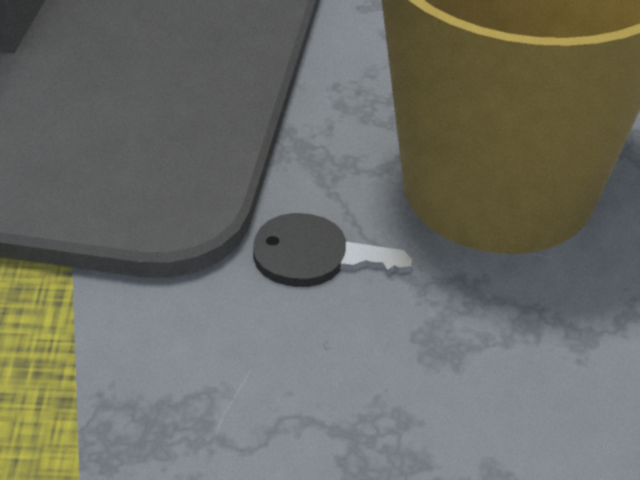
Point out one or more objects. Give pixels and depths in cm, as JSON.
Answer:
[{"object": "key", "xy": [316, 251], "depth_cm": 36.8}]

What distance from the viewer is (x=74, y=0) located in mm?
444

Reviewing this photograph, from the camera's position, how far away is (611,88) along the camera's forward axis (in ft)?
1.06

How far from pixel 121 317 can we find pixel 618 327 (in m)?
0.14

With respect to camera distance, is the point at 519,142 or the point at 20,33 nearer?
the point at 519,142

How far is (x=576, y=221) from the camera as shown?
372 mm

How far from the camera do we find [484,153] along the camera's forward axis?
1.120 feet

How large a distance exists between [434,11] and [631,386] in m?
0.11

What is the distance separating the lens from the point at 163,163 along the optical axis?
38.4cm

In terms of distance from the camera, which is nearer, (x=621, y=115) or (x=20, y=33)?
(x=621, y=115)

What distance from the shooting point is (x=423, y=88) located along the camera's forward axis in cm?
33.8

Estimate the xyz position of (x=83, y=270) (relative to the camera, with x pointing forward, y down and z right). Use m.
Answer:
(0.366, 0.009, -0.067)

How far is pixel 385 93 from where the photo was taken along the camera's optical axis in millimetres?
426

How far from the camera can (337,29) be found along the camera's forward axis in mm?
451

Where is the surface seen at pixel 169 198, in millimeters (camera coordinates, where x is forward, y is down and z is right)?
(373, -12, -43)

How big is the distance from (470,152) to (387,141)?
2.69 inches
